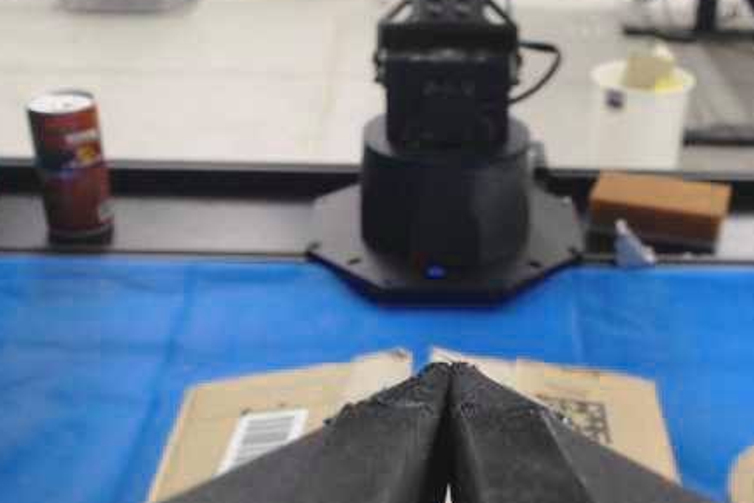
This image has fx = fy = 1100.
[INFO] object length the red can: 117 mm
[INFO] the red can - width: 49 mm
[INFO] distance camera to the red can: 843 mm
[INFO] the brown block distance from viewpoint: 862 mm
